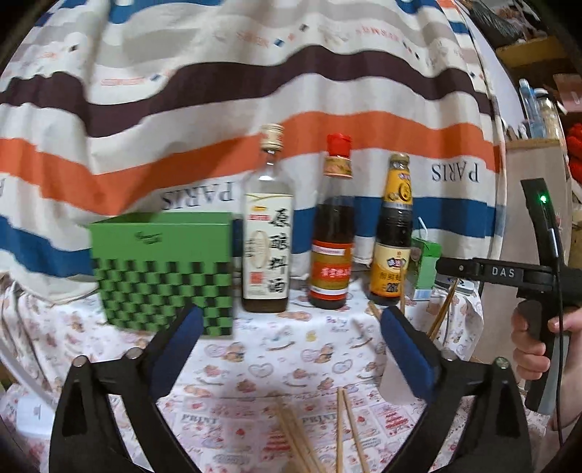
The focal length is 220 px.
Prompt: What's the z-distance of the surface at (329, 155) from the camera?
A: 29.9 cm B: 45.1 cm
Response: A

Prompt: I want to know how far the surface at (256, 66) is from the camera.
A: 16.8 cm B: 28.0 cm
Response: B

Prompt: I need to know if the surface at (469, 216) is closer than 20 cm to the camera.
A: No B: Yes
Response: A

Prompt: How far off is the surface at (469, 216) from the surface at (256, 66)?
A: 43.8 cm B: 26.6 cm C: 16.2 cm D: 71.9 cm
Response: A

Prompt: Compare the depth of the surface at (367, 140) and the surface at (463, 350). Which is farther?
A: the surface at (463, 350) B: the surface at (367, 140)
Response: A

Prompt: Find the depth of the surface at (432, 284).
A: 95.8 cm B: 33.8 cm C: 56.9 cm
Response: B

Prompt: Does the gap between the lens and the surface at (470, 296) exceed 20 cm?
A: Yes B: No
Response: A

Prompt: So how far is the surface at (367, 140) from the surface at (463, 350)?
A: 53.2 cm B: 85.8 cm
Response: A

